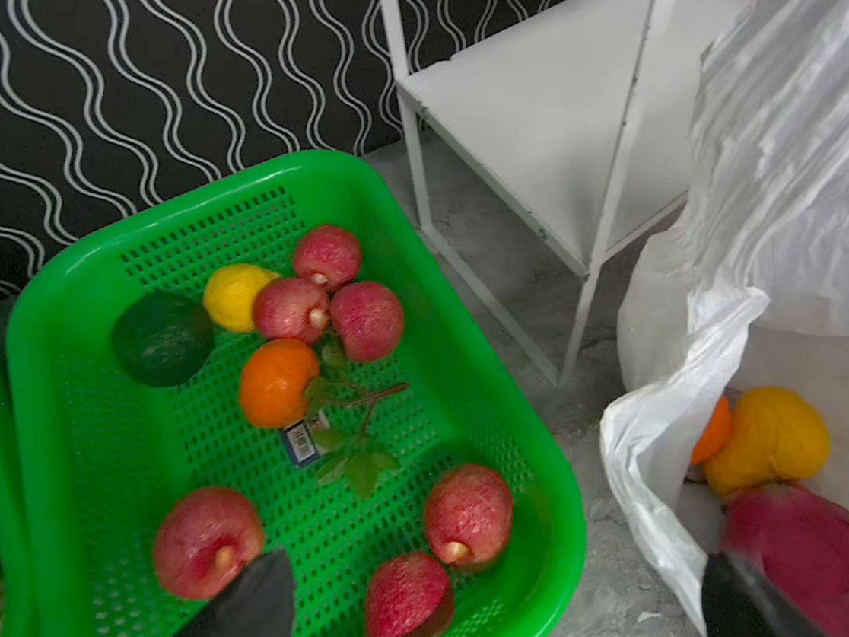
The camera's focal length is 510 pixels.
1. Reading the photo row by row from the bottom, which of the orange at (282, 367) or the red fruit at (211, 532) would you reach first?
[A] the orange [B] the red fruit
B
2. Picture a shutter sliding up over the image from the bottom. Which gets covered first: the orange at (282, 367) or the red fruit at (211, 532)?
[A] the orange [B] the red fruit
B
